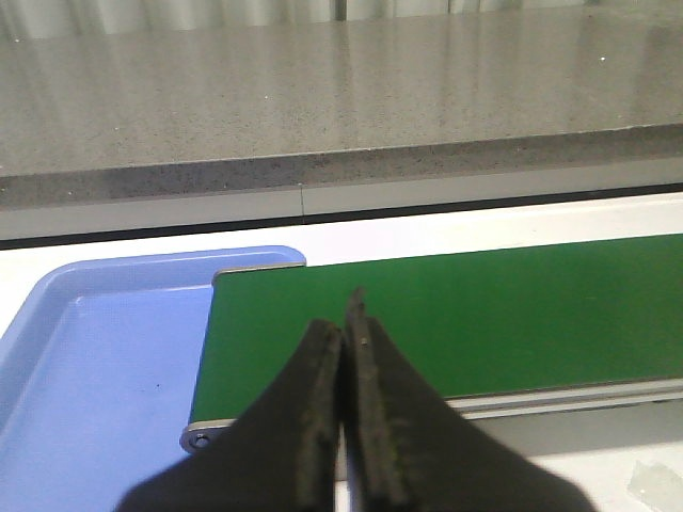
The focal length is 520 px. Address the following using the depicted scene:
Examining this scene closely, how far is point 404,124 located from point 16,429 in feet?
1.60

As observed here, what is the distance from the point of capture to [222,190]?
1.960 ft

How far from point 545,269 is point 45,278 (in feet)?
1.51

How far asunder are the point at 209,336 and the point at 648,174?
0.55m

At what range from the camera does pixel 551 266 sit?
0.43 m

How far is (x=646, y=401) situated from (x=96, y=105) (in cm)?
73.0

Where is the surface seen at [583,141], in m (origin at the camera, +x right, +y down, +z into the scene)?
(0.271, -0.102, 0.593)

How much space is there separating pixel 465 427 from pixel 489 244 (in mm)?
527

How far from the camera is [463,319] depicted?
38.9cm

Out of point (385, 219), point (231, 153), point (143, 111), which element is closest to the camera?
point (231, 153)

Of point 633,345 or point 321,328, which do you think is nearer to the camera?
point 321,328

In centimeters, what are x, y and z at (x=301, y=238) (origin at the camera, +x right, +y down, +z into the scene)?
(-4.8, 0.7, 61.0)

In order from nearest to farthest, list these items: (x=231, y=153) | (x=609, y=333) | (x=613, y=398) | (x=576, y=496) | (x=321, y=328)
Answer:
(x=576, y=496) → (x=321, y=328) → (x=613, y=398) → (x=609, y=333) → (x=231, y=153)

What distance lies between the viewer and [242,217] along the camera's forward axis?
24.66 inches

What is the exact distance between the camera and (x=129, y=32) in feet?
3.63

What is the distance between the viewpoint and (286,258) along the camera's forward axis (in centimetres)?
53.2

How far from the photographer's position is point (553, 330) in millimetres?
375

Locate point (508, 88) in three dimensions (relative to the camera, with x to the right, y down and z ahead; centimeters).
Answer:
(22.5, -19.6, 71.3)

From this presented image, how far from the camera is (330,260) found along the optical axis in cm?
57.0

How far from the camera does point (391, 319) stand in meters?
0.39

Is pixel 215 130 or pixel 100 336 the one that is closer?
pixel 100 336

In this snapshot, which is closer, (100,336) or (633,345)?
(633,345)

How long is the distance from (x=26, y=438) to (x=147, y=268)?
183 mm
